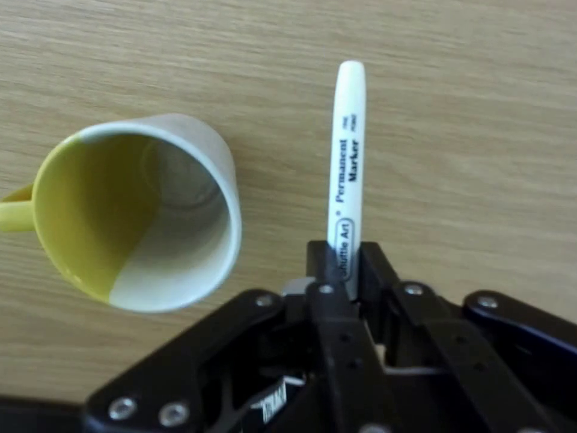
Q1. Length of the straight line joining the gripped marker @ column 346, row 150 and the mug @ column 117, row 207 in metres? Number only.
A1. 0.174

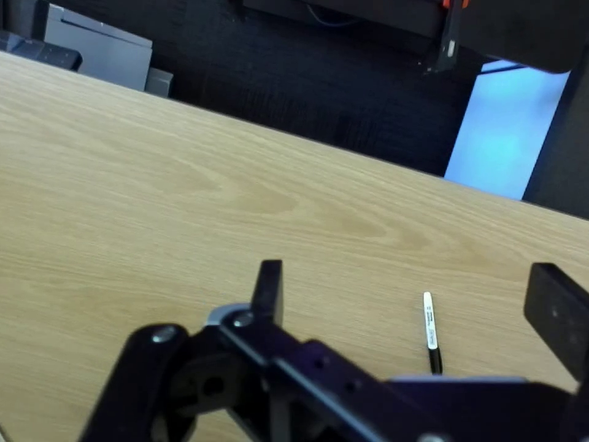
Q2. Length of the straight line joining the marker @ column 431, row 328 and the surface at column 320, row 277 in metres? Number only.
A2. 0.173

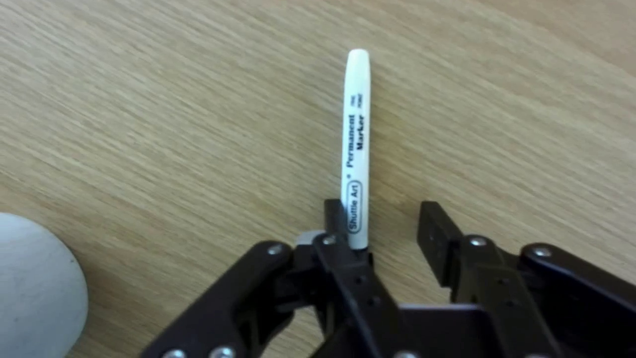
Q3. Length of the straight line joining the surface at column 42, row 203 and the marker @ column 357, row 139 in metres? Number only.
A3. 0.147

